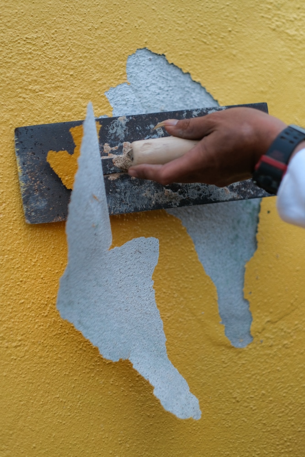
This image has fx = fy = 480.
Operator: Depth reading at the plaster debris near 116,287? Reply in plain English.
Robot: I'd say 53.5 cm.
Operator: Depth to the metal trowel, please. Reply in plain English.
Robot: Estimated at 53.0 cm.
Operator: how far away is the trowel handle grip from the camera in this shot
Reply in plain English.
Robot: The camera is 48.5 cm from the trowel handle grip.
